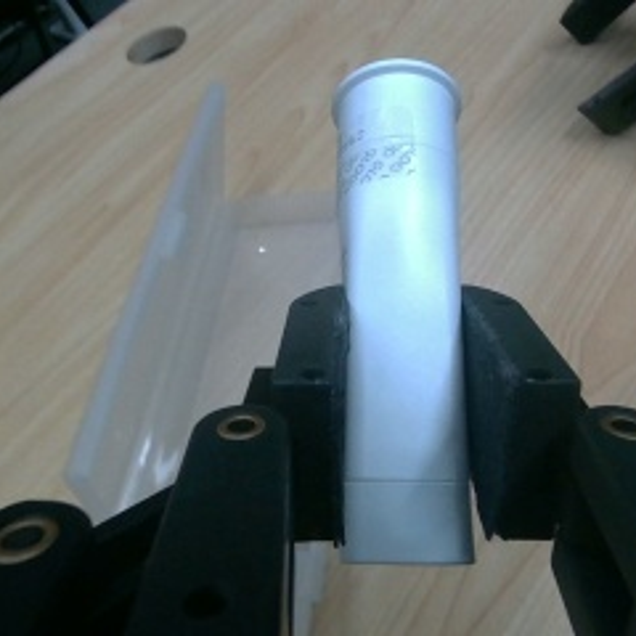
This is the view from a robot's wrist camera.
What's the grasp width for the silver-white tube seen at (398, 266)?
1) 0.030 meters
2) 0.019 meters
2) 0.019 meters
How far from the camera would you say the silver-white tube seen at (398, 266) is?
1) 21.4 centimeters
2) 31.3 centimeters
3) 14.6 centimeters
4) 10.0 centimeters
4) 10.0 centimeters
